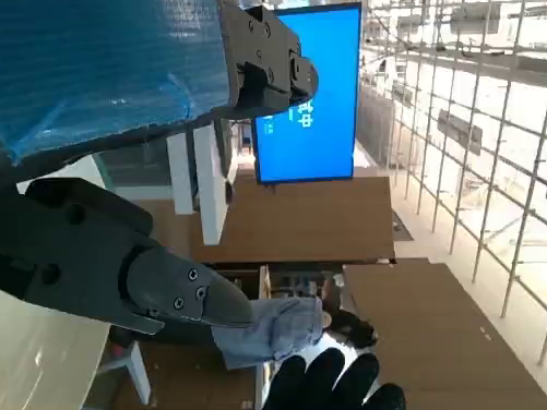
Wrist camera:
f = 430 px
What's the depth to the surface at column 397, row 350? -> roughly 272.9 cm
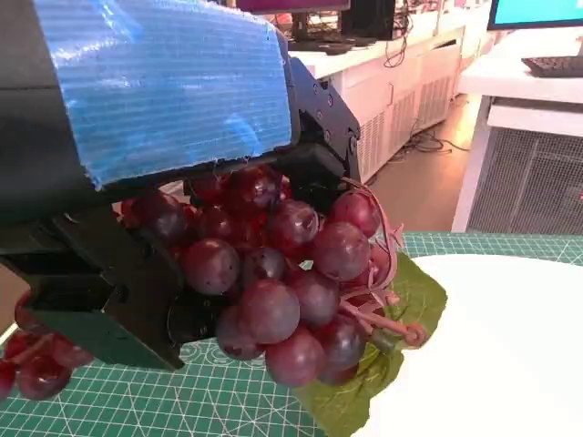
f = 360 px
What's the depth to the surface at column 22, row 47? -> roughly 4.6 cm
